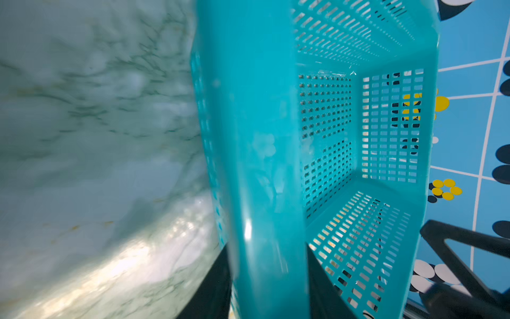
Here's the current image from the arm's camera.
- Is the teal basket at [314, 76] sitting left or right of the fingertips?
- I'm going with right.
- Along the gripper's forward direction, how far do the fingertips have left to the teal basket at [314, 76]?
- Still 6.8 inches.
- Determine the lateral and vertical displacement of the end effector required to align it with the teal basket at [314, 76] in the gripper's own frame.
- Shift 2.5 inches to the right and 2.5 inches up.
